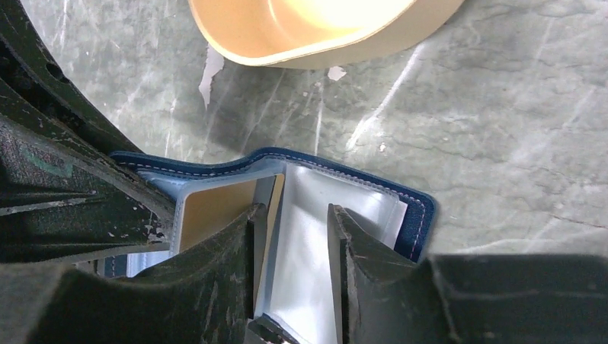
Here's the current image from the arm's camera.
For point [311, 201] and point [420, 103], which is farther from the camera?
point [311, 201]
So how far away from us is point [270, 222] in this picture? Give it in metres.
0.169 m
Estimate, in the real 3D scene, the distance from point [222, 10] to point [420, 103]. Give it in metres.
0.086 m
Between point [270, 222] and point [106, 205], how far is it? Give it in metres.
0.075 m
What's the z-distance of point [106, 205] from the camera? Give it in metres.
0.120 m
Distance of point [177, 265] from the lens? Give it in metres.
0.084 m
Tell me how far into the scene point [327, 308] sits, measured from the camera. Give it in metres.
0.166 m
